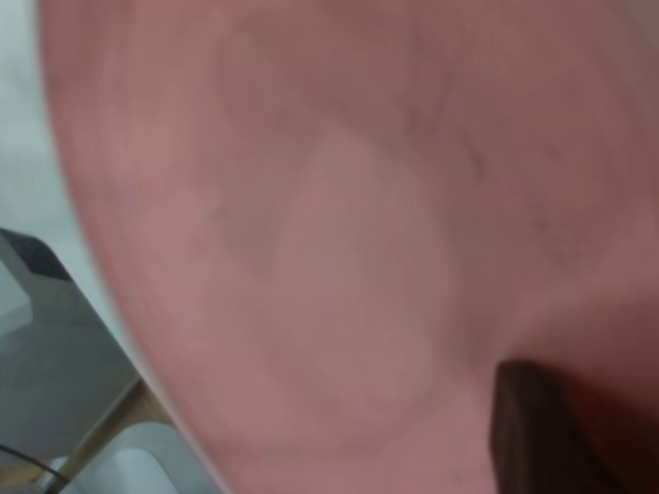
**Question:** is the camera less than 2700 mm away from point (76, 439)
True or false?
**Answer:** True

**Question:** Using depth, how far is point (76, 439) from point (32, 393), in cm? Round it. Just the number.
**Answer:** 23

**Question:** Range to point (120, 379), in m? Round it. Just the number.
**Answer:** 1.22

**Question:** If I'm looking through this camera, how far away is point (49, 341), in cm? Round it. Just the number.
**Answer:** 99

